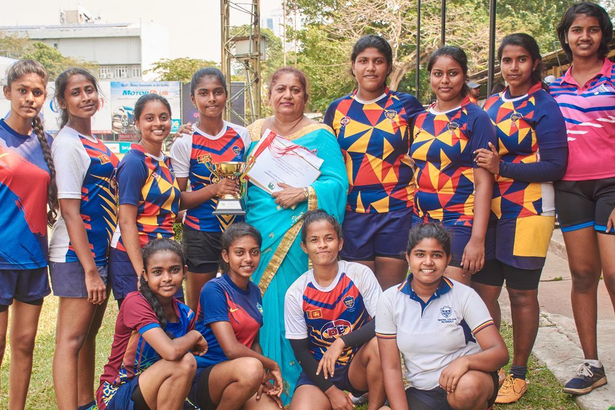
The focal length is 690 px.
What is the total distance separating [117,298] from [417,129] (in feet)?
5.61

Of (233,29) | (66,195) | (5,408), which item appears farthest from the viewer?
(233,29)

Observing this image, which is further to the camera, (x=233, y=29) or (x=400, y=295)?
(x=233, y=29)

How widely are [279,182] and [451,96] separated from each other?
0.98 meters

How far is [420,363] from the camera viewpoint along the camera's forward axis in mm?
3111

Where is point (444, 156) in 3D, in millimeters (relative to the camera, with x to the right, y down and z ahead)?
(671, -234, 3399)

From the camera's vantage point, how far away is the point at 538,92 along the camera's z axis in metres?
3.38

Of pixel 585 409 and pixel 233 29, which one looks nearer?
pixel 585 409

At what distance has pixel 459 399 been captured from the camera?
291 cm

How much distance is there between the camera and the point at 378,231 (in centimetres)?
371

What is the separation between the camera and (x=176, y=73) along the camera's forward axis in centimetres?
4990

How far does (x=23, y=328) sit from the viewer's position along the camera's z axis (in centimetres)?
305

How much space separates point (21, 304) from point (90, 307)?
31 centimetres

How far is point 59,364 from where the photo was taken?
3116 millimetres

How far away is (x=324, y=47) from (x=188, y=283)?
85.1ft

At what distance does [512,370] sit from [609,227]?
37.2 inches

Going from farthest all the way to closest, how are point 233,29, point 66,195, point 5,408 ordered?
point 233,29 → point 5,408 → point 66,195

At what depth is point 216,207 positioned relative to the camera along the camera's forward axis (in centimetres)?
371

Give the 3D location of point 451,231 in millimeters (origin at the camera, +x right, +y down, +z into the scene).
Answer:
(710, 130, 3406)

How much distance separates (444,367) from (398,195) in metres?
1.01

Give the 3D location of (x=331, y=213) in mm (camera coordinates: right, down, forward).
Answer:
(128, 44, 3644)

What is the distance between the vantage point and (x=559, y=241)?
307 inches
